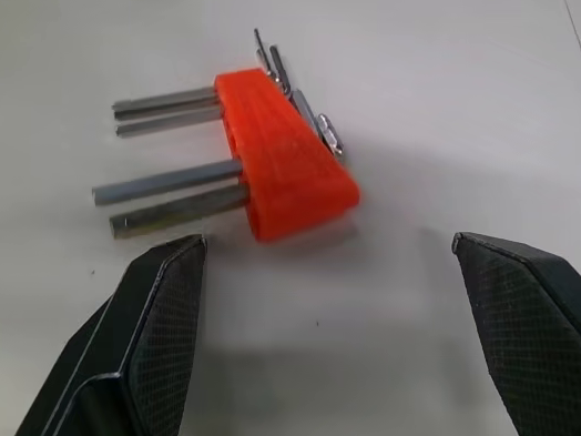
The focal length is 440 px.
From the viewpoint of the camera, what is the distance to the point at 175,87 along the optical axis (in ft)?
0.380

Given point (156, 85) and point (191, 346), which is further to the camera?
point (156, 85)

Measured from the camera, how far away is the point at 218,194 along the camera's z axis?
0.101 m

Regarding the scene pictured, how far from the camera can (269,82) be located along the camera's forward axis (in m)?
0.114

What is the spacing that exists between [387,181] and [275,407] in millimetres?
64

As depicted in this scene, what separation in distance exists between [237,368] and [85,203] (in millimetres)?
51

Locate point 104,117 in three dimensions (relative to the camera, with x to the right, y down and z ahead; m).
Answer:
(-0.047, -0.026, 0.108)

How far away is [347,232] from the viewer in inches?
4.32

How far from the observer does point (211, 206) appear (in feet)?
0.329

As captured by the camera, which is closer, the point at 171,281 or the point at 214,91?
the point at 171,281

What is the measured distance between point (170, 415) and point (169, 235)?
0.043 m

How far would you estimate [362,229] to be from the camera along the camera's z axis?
0.111m

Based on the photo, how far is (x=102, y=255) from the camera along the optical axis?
9.5 centimetres

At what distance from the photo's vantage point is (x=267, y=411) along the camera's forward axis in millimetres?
88

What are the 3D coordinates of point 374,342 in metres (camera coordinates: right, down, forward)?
(0.019, 0.028, 0.099)

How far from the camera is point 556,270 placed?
0.073 meters

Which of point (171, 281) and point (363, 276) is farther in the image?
point (363, 276)

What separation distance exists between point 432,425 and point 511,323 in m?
0.030

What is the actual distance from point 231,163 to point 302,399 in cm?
5.5

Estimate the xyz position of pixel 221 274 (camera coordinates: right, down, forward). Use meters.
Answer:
(-0.016, 0.013, 0.098)
